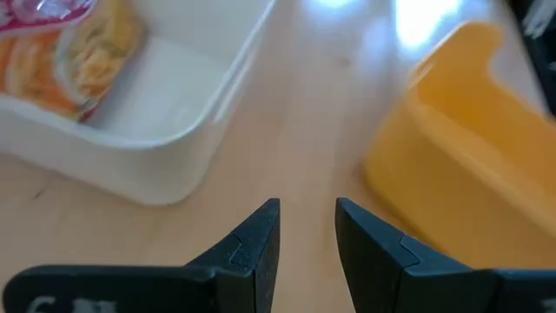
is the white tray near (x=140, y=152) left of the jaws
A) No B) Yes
B) Yes
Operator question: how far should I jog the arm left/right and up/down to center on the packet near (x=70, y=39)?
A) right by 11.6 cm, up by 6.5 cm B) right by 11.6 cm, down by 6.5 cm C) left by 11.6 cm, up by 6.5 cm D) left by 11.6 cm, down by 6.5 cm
C) left by 11.6 cm, up by 6.5 cm
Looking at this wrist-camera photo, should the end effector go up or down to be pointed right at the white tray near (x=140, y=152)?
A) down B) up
B) up
